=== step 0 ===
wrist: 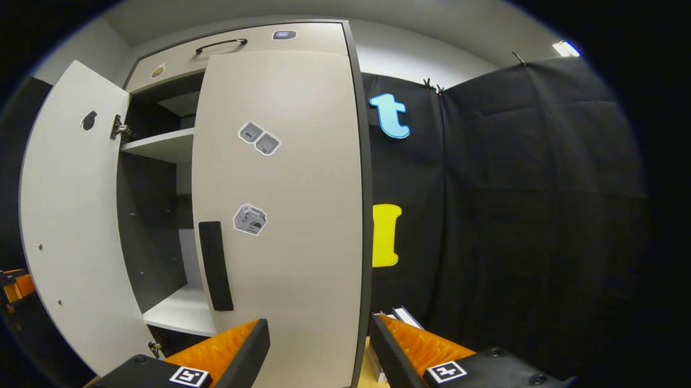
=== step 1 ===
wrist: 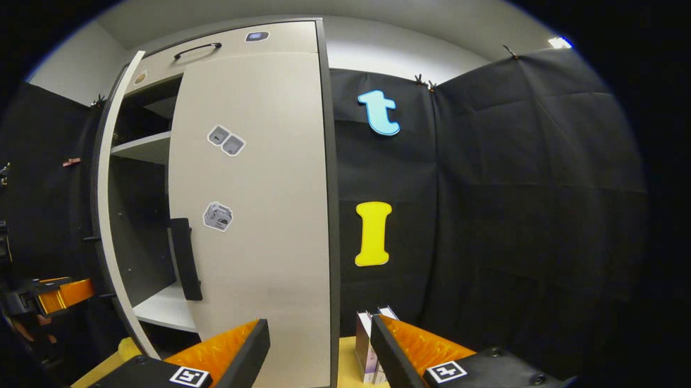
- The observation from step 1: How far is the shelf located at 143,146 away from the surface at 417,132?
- about 1.154 m
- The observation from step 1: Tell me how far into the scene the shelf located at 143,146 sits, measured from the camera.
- about 0.325 m
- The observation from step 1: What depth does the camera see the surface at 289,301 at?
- about 0.321 m
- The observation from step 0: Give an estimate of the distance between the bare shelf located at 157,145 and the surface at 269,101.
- about 0.261 m
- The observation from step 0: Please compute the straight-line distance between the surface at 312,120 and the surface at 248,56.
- about 0.208 m
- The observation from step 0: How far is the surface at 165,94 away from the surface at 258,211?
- about 0.419 m
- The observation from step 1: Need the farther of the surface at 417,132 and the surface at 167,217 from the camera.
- the surface at 417,132
